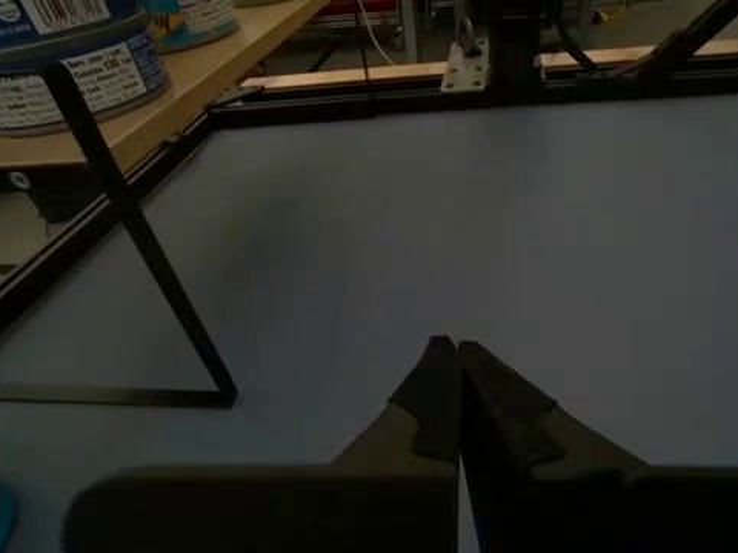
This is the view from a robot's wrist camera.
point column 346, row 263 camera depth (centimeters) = 36.8
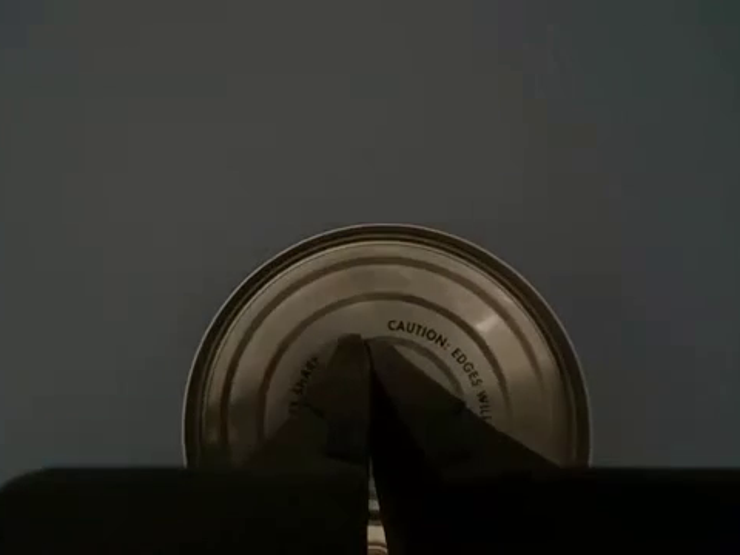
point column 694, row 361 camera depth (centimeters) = 14.4
